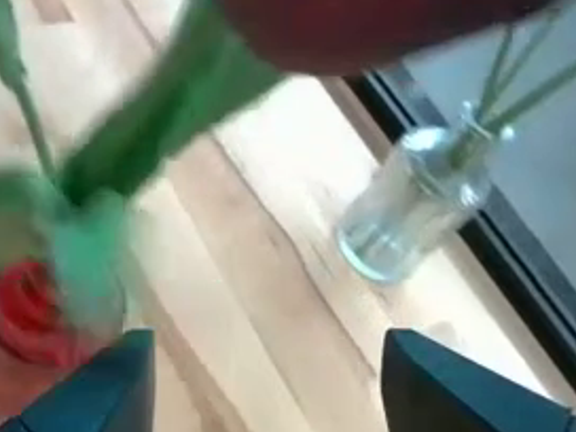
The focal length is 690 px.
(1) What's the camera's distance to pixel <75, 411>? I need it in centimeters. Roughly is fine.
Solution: 7 cm
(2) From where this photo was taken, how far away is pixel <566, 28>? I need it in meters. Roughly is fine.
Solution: 2.52 m
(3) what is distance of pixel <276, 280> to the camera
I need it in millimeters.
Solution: 422 mm
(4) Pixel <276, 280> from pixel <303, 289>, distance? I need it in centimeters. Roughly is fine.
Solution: 2 cm
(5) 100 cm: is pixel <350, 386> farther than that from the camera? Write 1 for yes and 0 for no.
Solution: 0
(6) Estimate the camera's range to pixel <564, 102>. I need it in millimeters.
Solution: 2271 mm
